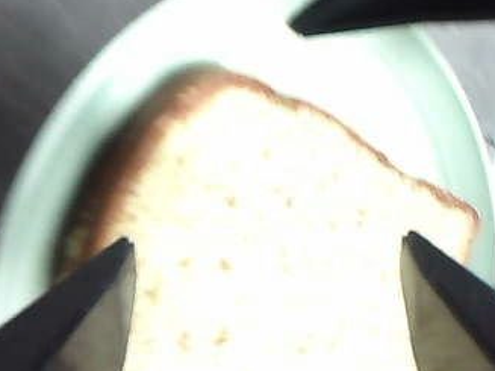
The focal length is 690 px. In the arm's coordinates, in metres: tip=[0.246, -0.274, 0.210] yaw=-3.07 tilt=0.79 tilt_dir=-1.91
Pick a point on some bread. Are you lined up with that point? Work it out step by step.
Bread: pixel (273, 283)
Spot straight below the gripper: (190, 279)
Offset right in the image: about 0.024 m
Offset up in the image: about -0.001 m
Image right, in the arm's axes = (cos(yaw), sin(yaw)) = (cos(-3.07), sin(-3.07)) = (-0.997, -0.072)
Image up, in the arm's axes = (-sin(yaw), cos(yaw)) = (0.072, -0.997)
Move = offset right * image right + offset up * image up = 0.024 * (-0.997, -0.072) + (-0.001) * (0.072, -0.997) = (-0.024, -0.001) m
New position = tip + move = (0.246, -0.274) + (-0.024, -0.001) = (0.222, -0.275) m
Distance to move = sqrt((-0.024)^2 + (-0.001)^2) = 0.024 m
Lined up (within 0.02 m)? 0.024 >= 0.02, so no
